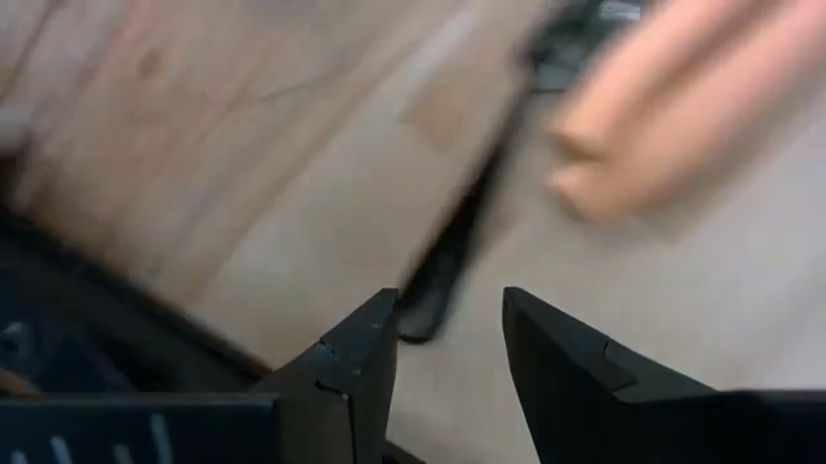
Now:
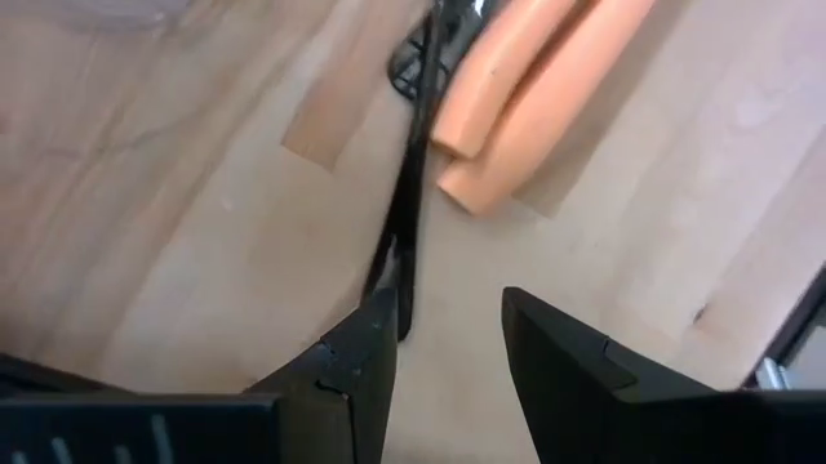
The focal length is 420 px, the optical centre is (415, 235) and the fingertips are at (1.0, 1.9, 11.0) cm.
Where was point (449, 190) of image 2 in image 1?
[562, 188]
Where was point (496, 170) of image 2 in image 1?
[621, 177]
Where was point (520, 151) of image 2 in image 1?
[655, 160]
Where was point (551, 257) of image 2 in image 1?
[665, 286]
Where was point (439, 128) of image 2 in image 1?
[565, 121]
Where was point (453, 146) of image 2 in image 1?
[582, 138]
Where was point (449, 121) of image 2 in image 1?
[578, 116]
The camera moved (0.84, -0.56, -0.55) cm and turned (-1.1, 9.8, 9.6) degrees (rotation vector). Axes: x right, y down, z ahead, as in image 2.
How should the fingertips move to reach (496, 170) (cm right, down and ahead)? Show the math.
In image 1: (621, 177)
Lens distortion: small
With the camera's turn undone = (621, 177) rotated by (1.1, -9.8, -9.6) degrees = (527, 147)
Parallax in x = 527 - 496 = 31 px
Pixels from centre = 527 - 415 = 112 px
Depth = (focal length * move right - pixels from centre * move ahead) / parallax = (420 * 0.84 - 112 * (-0.55)) / 31 = (352.8 - (-61.6)) / 31 = 414.4 / 31 = 13.4 cm
Right of the camera = (x - centre x) * depth / focal length = (496 - 415) * 13.4 / 420 = 2.6 cm
Down from the camera = (y - centre y) * depth / focal length = (170 - 235) * 13.4 / 420 = -2.1 cm
Offset = (right, down, depth) - fingertips = (2.6, -2.1, 13.4) - (1.0, 1.9, 11.0) = (1.6, -4.0, 2.4) cm
Between the fingers? no
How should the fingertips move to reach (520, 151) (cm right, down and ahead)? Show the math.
In image 1: (655, 160)
Lens distortion: small
With the camera's turn undone = (655, 160) rotated by (1.1, -9.8, -9.6) degrees = (554, 127)
Parallax in x = 554 - 520 = 34 px
Pixels from centre = 554 - 415 = 139 px
Depth = (focal length * move right - pixels from centre * move ahead) / parallax = (420 * 0.84 - 139 * (-0.55)) / 34 = (352.8 - (-76.45)) / 34 = 429.25 / 34 = 12.6 cm
Right of the camera = (x - centre x) * depth / focal length = (520 - 415) * 12.6 / 420 = 3.1 cm
Down from the camera = (y - centre y) * depth / focal length = (151 - 235) * 12.6 / 420 = -2.5 cm
Offset = (right, down, depth) - fingertips = (3.1, -2.5, 12.6) - (1.0, 1.9, 11.0) = (2.1, -4.4, 1.6) cm
Between the fingers? no
